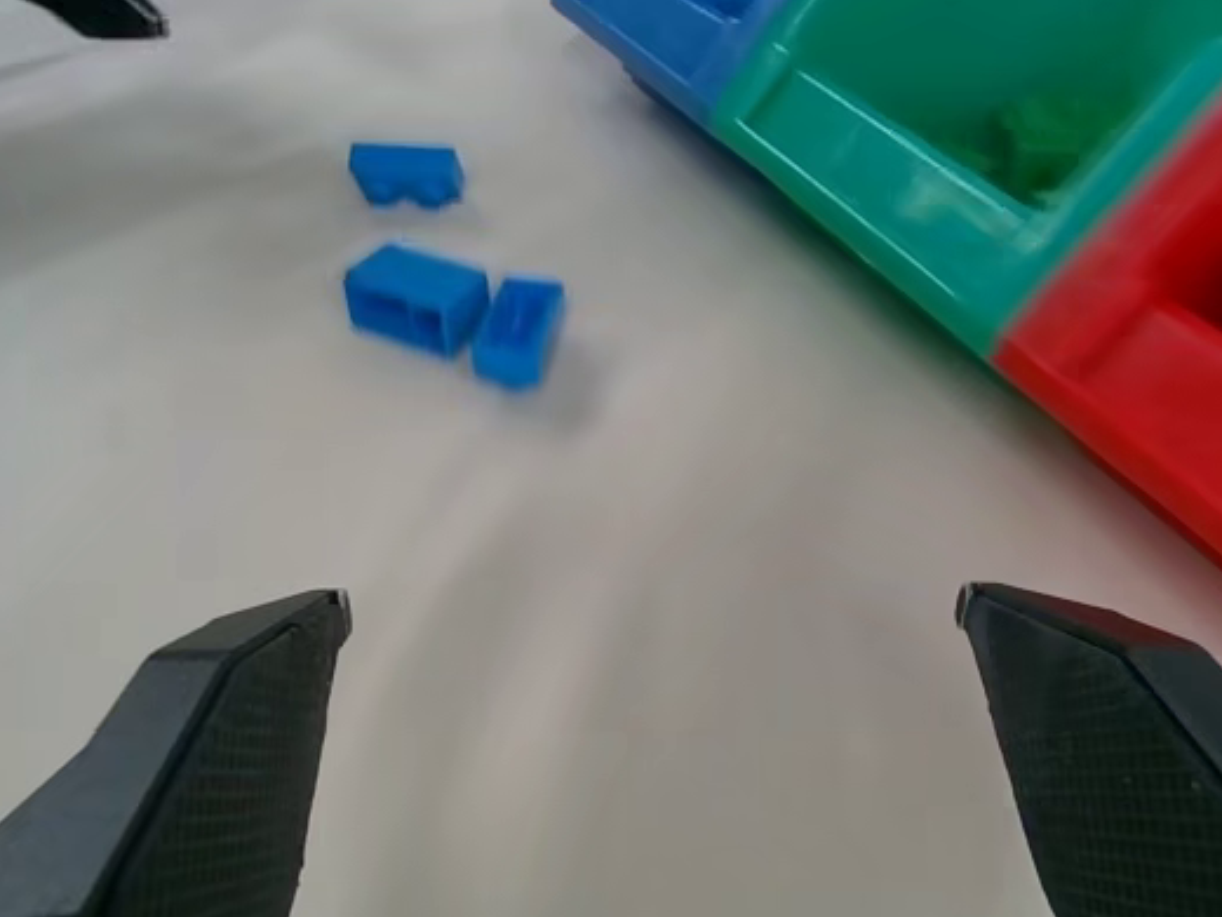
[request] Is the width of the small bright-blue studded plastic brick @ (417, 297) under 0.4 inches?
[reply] no
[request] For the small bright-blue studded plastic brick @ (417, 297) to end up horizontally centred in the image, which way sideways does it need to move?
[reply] right
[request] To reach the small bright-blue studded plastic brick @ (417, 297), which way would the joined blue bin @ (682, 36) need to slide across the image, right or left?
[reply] left
